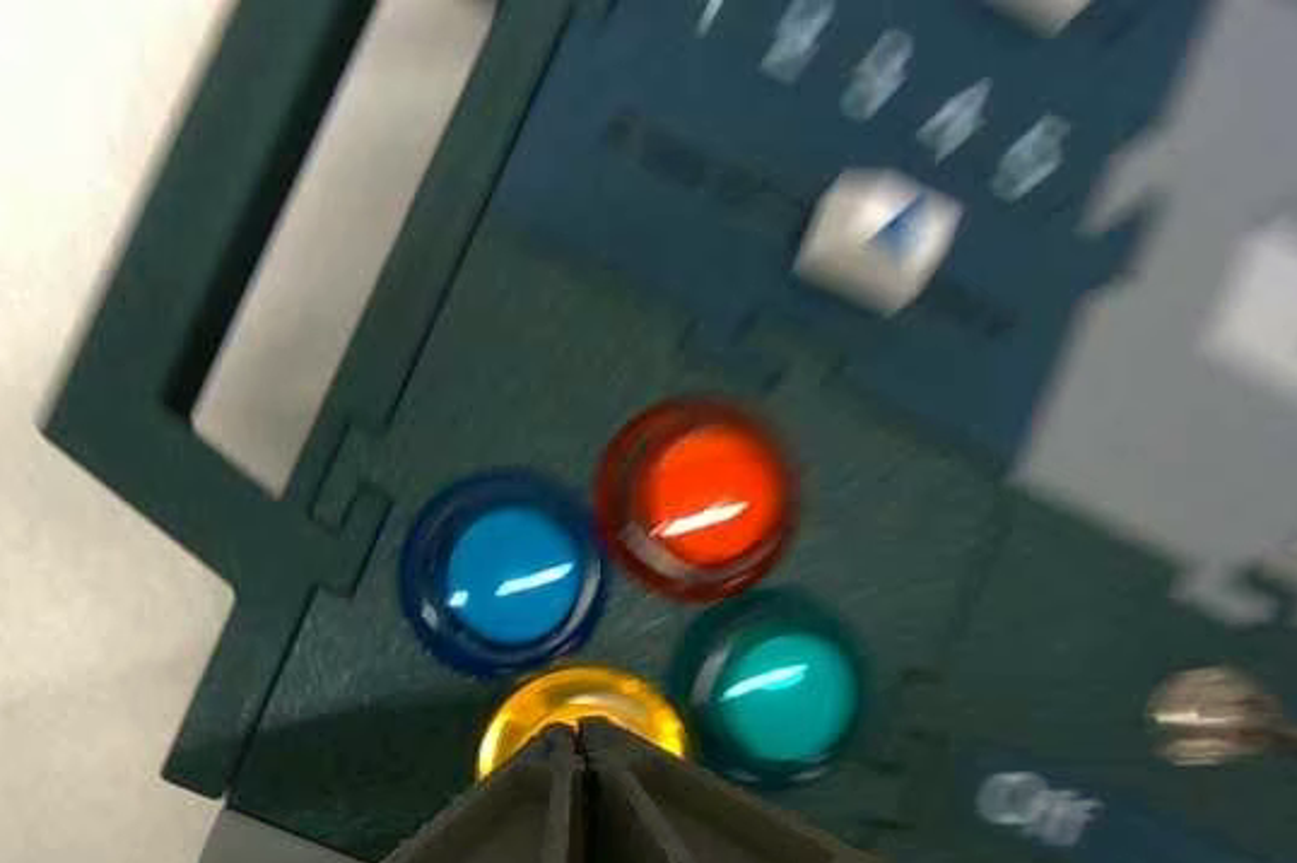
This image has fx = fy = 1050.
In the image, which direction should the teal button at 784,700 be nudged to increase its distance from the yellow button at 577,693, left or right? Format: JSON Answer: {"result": "right"}
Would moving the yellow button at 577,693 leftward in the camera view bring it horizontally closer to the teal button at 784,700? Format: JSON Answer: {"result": "no"}
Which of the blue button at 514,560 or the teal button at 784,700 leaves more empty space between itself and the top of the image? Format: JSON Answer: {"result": "the teal button"}
